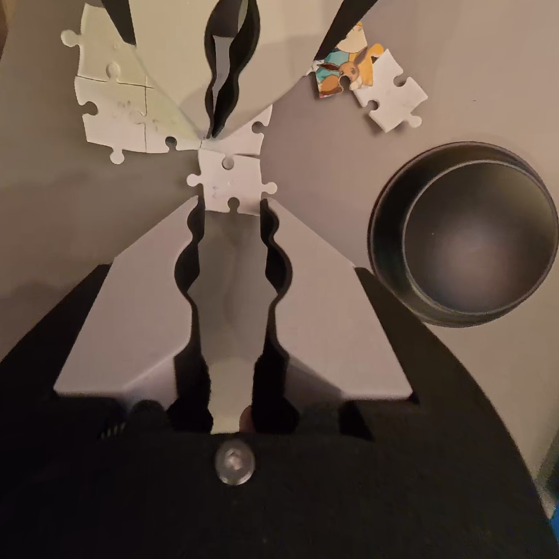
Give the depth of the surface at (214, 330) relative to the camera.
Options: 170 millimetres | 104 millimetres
170 millimetres
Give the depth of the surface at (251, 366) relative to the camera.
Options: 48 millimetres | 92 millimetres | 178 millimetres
178 millimetres
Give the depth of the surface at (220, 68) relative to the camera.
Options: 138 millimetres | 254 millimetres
138 millimetres
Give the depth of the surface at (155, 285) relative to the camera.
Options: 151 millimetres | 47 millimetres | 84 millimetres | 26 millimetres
84 millimetres
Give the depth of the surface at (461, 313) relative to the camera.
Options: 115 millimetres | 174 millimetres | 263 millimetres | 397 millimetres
174 millimetres
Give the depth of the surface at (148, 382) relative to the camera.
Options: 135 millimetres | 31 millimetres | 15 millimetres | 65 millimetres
65 millimetres
